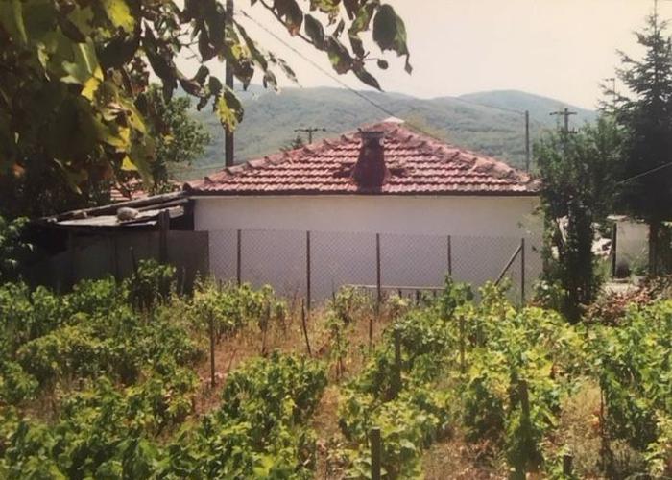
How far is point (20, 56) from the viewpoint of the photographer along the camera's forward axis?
5.54ft

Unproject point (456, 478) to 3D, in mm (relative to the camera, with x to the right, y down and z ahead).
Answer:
(907, 1796, 5793)

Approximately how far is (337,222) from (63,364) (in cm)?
786

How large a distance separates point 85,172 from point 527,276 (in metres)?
13.5

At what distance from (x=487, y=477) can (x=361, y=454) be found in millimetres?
1244

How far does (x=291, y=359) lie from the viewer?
758 centimetres

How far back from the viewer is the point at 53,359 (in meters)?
8.59

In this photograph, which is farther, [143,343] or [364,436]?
[143,343]

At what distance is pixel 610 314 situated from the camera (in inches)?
478

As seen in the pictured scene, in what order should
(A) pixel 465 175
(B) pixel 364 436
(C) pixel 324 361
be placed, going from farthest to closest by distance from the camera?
(A) pixel 465 175 > (C) pixel 324 361 > (B) pixel 364 436

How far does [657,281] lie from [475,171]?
163 inches

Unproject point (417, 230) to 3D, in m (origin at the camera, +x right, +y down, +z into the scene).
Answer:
(1.62, -0.18, 15.40)

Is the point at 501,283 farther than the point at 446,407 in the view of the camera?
Yes

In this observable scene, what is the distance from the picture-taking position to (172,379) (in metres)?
7.57

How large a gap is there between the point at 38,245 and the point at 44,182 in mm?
2041

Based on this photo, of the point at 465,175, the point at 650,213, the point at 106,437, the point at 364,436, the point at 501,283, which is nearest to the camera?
the point at 106,437

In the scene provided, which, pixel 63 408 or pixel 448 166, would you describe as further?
pixel 448 166

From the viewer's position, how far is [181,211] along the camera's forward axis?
1628 cm

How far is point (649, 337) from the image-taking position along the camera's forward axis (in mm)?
7082

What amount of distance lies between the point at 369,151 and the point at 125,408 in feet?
35.6

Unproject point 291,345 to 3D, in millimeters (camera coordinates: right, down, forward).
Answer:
(-604, 1422, 10414)

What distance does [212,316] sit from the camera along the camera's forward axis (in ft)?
33.4

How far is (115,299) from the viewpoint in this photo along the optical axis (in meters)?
11.5
